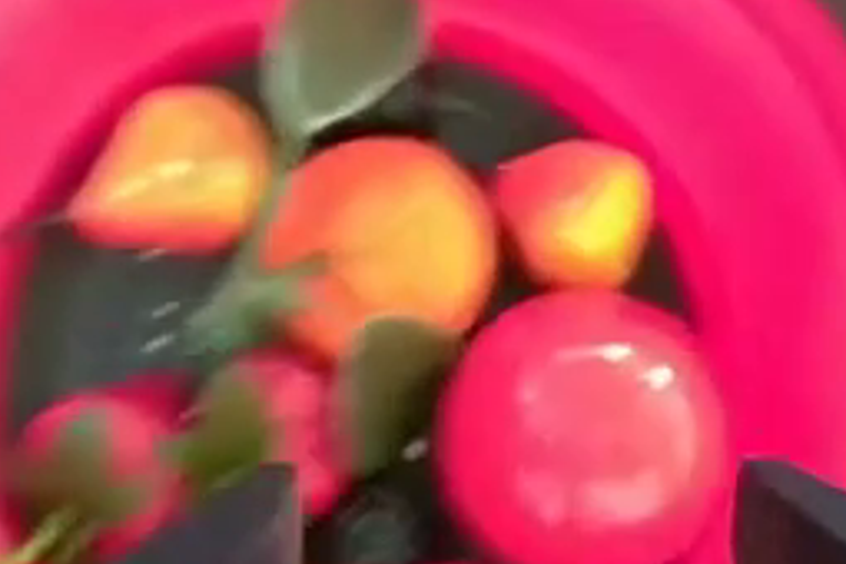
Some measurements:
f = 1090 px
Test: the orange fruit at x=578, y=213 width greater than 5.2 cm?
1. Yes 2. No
2.
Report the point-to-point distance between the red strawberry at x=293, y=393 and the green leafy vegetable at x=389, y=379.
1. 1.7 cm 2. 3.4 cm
1.
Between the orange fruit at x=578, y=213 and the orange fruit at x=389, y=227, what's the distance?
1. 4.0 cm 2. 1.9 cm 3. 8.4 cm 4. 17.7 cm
1.
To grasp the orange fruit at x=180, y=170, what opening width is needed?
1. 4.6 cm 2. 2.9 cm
2.
